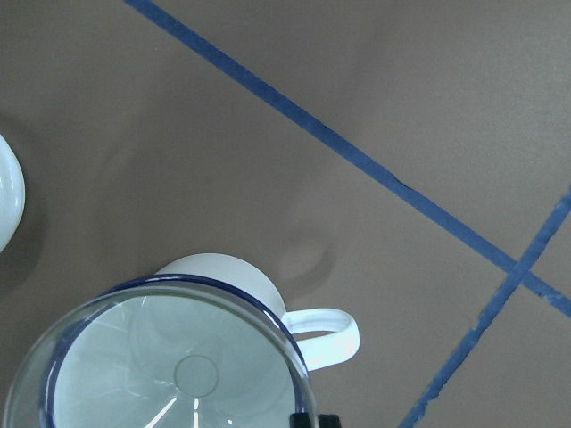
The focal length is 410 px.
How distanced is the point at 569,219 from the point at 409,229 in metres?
0.102

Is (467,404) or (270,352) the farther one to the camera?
(467,404)

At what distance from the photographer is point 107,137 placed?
0.256 meters

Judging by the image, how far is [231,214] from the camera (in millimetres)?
259

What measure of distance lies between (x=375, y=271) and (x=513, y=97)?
13.8 cm

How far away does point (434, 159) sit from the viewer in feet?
0.847

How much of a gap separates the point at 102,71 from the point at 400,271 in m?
0.223

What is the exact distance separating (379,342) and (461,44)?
193 mm

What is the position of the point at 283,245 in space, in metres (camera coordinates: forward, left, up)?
(0.260, 0.001, -0.019)

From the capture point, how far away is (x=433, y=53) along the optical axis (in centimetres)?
25.5

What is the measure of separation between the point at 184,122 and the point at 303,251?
10.9 cm

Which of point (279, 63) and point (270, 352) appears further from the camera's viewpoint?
point (279, 63)

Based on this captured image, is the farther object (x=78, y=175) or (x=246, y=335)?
(x=78, y=175)

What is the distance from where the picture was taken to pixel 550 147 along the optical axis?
0.258 meters

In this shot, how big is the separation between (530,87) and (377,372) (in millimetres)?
203

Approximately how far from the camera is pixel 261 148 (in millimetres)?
257

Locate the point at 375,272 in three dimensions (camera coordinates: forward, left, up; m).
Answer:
(0.261, -0.056, -0.036)

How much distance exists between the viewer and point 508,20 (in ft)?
0.836

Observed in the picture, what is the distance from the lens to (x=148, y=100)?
25.5 centimetres

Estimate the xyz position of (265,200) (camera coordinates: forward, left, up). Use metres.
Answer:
(0.258, 0.013, 0.010)

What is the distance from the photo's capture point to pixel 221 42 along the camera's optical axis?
25.4 cm
